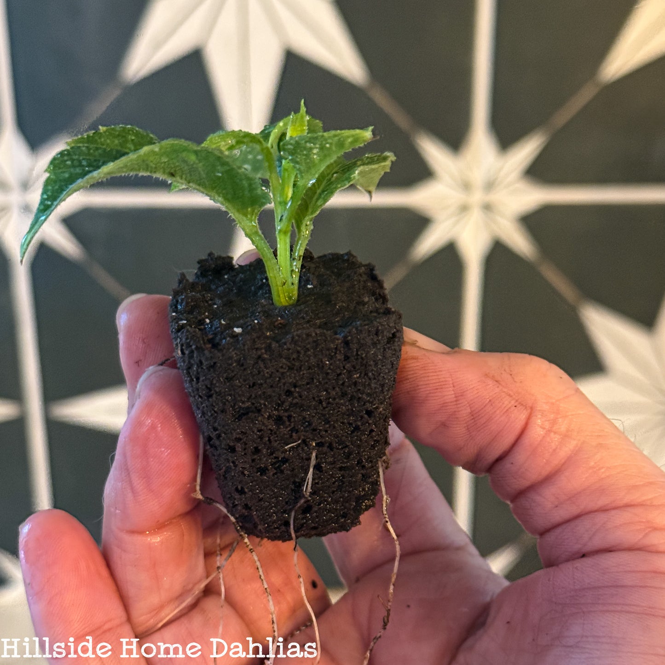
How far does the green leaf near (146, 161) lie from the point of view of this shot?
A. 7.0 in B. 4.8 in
B.
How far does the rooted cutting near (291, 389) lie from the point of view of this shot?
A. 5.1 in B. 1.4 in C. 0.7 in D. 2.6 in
A.
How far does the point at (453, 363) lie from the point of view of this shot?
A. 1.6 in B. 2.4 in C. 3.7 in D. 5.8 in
D.
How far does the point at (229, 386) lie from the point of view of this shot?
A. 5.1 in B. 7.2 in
A.
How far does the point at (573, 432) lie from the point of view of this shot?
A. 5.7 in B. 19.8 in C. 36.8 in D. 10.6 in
A.
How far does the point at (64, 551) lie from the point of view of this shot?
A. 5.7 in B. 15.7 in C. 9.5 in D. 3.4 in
A.
